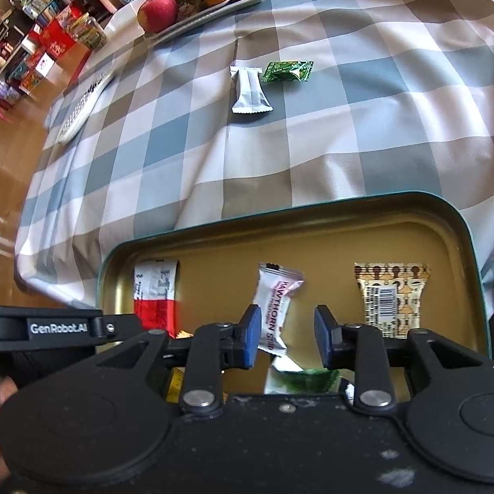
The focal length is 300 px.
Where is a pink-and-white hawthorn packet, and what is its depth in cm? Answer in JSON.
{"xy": [277, 301], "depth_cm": 20.5}
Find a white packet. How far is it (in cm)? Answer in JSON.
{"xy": [249, 89], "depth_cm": 28.3}
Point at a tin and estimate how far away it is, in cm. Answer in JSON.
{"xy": [282, 215], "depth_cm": 21.2}
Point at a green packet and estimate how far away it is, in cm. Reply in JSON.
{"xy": [305, 378], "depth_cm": 17.5}
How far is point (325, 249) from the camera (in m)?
0.222
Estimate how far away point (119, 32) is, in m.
0.583
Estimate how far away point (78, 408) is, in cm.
4.3
